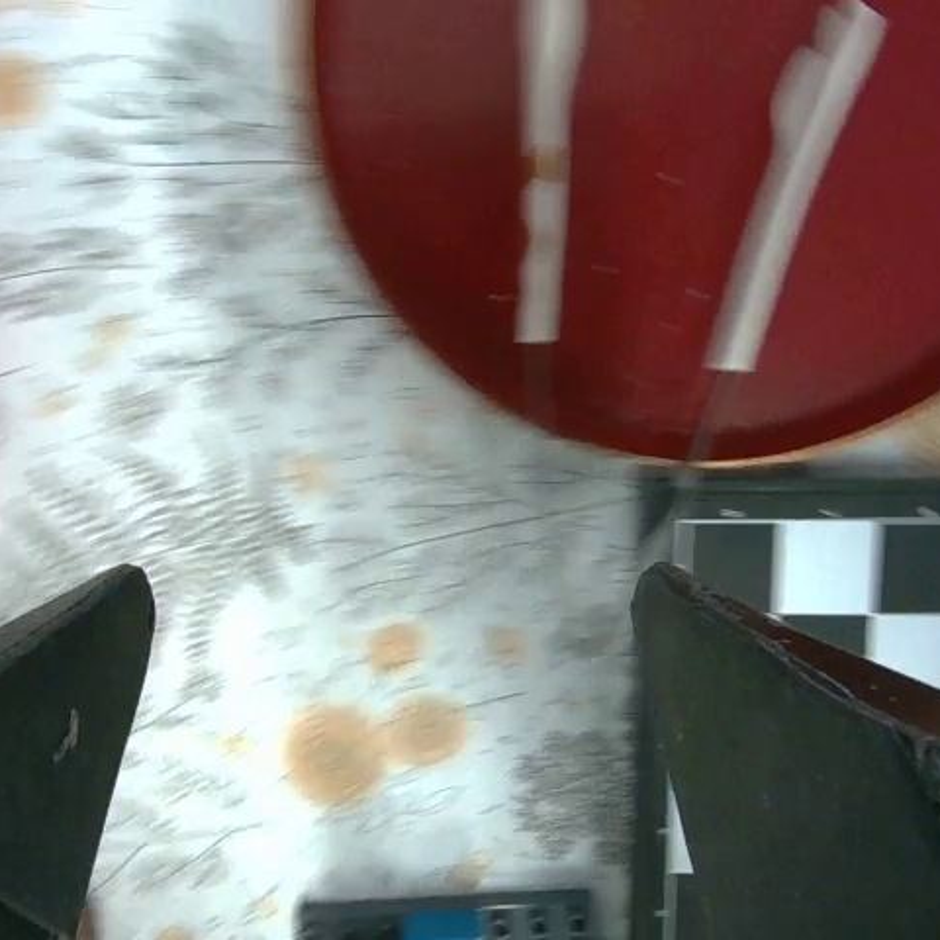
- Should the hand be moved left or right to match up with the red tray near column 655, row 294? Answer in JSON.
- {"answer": "right"}
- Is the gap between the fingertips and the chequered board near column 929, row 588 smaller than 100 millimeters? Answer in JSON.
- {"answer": false}
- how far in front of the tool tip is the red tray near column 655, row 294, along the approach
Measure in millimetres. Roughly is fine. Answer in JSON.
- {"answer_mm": 179}
